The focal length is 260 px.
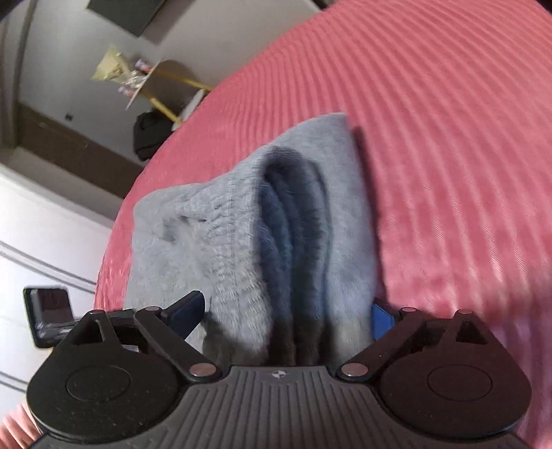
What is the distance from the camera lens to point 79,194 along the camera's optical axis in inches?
89.60

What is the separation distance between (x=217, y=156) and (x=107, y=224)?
2.064 m

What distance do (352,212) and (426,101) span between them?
0.382ft

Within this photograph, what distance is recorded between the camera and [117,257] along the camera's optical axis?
0.639m

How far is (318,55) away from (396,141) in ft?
0.664

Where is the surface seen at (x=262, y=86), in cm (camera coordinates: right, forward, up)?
(-2.6, 34.4, 22.8)

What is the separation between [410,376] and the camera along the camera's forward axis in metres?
0.050

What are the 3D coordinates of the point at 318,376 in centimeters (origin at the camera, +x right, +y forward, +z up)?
(1.0, 5.5, -3.5)

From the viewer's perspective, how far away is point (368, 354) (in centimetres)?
6.3

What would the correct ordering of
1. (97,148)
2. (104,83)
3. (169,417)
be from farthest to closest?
1. (97,148)
2. (104,83)
3. (169,417)

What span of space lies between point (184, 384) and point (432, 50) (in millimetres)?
290

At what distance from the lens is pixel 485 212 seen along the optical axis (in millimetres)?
109

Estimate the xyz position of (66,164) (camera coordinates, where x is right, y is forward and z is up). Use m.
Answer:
(-2.408, 2.065, 0.800)

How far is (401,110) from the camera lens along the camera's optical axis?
0.169 meters

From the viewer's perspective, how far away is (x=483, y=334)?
0.205 feet

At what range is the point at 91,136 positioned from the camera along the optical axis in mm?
2105

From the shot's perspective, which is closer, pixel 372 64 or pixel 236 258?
pixel 236 258

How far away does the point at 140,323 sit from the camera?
0.074 meters

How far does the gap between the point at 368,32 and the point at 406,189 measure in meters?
0.233

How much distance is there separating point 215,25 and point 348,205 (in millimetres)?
1962

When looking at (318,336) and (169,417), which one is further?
(318,336)

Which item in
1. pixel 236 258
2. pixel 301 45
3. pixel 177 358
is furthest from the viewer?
pixel 301 45
